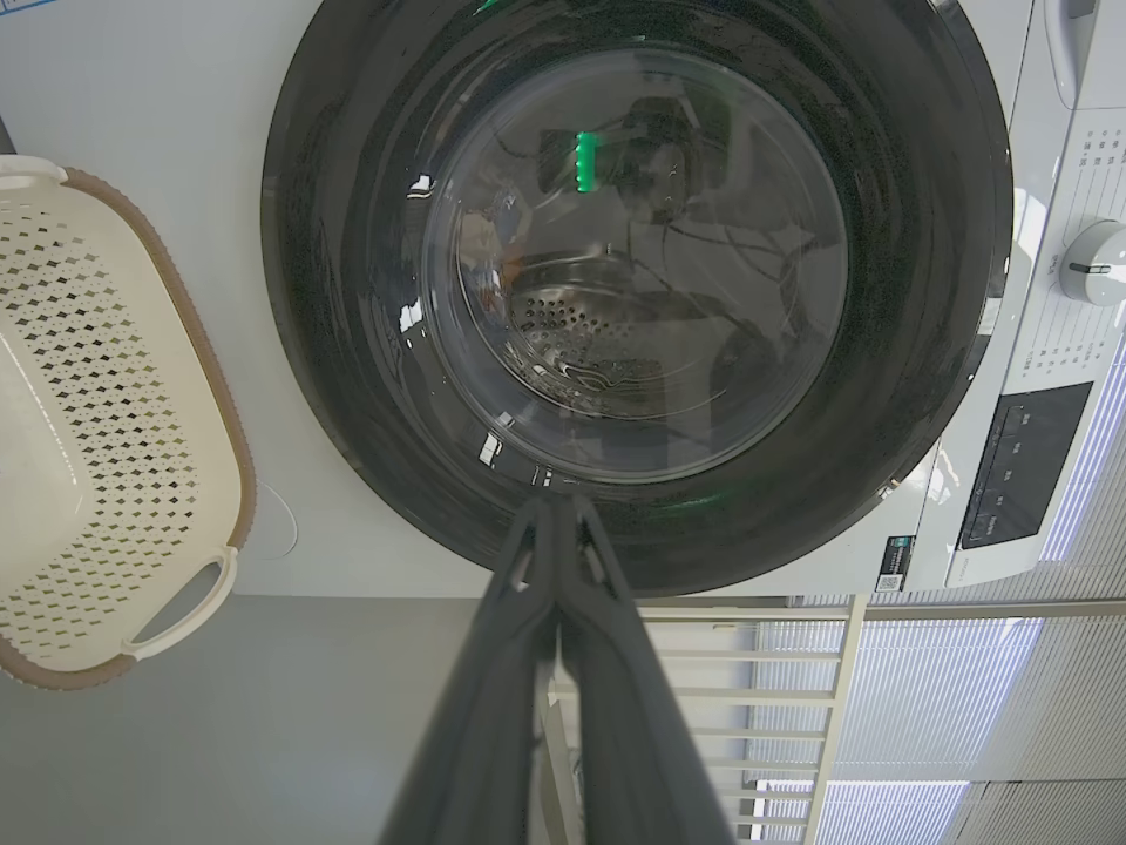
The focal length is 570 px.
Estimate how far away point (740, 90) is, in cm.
33.2
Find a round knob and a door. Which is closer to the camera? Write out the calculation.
Round knob: at (1107, 259), depth ~ 33.8 cm
Door: at (352, 386), depth ~ 39.4 cm
Comparison: 33.8 < 39.4
Closer to the camera: round knob
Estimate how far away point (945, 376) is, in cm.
34.8
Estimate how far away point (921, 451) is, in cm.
36.9
